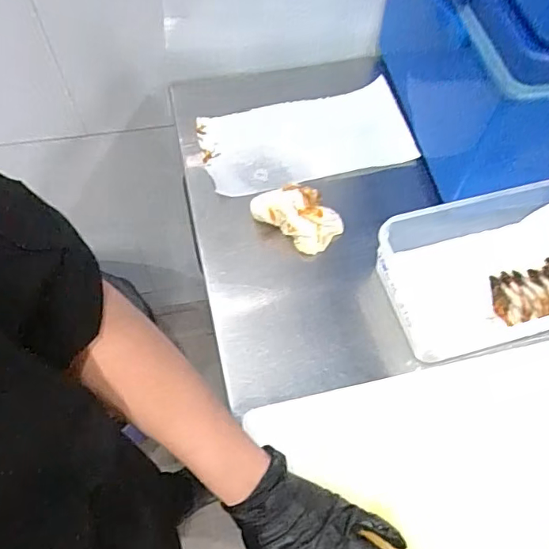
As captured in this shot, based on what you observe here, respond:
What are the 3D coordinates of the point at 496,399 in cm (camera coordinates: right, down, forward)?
(24.0, 13.5, 54.3)

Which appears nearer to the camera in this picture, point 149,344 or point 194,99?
point 149,344

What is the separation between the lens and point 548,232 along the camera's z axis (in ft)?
2.128

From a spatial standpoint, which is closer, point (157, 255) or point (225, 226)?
point (225, 226)

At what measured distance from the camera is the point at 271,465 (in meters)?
0.433

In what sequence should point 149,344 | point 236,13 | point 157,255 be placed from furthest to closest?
point 157,255
point 236,13
point 149,344

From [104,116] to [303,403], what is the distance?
666mm

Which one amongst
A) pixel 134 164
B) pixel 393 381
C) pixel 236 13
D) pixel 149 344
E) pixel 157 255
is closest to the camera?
pixel 149 344

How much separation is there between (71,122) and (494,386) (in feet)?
2.593

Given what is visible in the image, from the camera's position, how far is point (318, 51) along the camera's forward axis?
953mm

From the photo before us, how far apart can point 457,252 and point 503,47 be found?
9.34 inches

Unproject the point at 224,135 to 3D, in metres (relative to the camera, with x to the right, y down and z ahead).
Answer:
(-0.075, -0.208, 0.753)

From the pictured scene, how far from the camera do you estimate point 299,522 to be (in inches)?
16.93

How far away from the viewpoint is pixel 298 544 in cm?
42.2

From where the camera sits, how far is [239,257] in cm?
64.6

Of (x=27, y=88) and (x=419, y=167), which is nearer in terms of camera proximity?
(x=419, y=167)

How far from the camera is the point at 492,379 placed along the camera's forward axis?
0.553 metres

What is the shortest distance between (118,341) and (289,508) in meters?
0.219

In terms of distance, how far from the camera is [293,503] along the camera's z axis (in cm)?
44.2

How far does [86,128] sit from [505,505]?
85.9 centimetres

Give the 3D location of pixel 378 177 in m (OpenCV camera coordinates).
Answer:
(0.149, -0.139, 0.720)

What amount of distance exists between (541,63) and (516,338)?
29.5 centimetres

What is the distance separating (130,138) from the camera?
0.955 m
